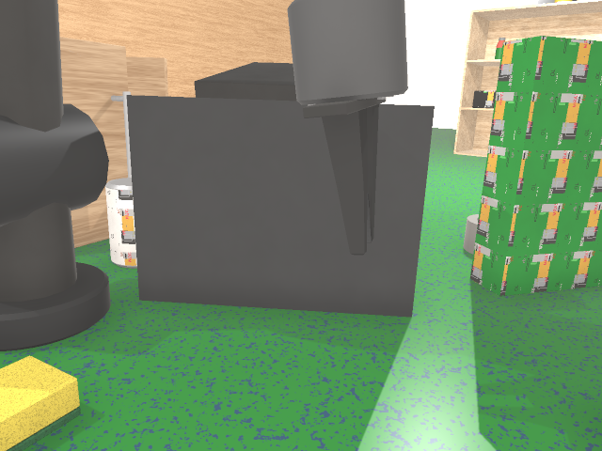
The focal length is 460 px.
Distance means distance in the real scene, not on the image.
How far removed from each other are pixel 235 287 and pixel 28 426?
23.8 centimetres

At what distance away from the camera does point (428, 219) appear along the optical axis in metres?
0.921

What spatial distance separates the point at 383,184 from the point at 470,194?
2.709 feet

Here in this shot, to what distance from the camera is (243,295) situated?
0.498 meters

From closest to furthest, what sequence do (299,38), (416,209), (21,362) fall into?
1. (299,38)
2. (21,362)
3. (416,209)

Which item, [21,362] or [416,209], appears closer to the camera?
[21,362]

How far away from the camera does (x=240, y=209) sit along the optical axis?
473 mm

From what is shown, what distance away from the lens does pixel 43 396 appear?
29.6cm

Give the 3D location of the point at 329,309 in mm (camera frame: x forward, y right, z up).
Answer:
(495, 31, -91)

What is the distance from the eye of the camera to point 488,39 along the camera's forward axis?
7.458ft

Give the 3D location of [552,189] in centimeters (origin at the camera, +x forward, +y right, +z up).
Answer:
(53.3, 29.3, 4.2)

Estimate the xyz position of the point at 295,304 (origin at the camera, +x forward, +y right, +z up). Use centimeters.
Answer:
(49.7, -0.6, -8.6)

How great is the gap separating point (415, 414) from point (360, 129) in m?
0.213

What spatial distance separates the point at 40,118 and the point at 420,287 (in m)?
0.449

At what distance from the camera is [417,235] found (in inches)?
18.41

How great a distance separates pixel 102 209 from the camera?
2.284 ft

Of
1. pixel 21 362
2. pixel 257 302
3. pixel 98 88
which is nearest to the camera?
pixel 21 362

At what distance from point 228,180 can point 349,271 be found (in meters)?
0.157

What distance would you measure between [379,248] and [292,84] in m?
0.202

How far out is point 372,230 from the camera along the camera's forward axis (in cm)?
32.6

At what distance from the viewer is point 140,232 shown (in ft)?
1.600

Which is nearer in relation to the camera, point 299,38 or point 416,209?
point 299,38
